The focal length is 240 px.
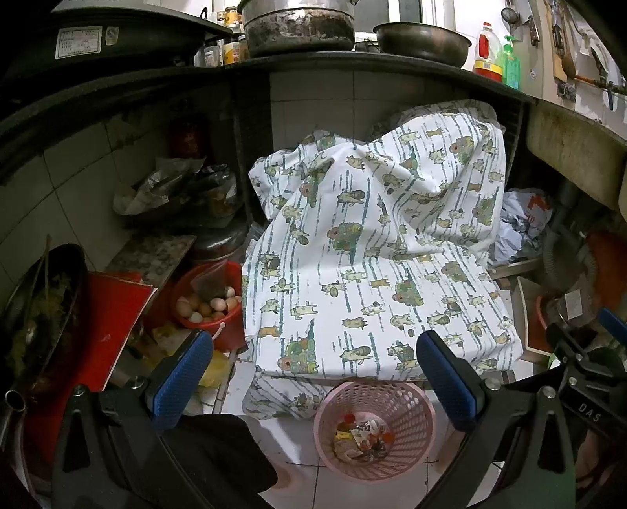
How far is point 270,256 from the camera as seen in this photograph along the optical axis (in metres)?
0.500

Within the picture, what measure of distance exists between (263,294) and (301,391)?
0.220 metres

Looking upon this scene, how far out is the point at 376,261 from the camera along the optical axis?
1.826 feet

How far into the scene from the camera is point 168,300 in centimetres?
56.2

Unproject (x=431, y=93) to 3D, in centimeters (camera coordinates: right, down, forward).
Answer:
(41.4, -57.3, 63.8)

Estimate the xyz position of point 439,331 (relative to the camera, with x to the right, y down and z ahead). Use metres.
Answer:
(0.238, 0.144, 0.398)

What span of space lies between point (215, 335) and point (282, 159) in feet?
1.593

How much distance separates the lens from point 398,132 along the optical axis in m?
0.489

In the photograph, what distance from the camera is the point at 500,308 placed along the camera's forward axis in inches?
16.52

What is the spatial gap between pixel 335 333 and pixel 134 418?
1.275 ft

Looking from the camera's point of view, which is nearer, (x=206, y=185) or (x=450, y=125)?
(x=450, y=125)

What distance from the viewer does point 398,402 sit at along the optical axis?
46.8 centimetres

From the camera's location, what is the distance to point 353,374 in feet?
1.186

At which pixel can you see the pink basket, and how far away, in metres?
(375, 431), 0.494 metres

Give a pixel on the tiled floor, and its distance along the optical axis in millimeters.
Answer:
(302, 466), 446 millimeters

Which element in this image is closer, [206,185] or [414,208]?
[414,208]

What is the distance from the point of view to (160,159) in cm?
70.7

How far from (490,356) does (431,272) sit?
0.806ft

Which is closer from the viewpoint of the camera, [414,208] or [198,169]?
[414,208]
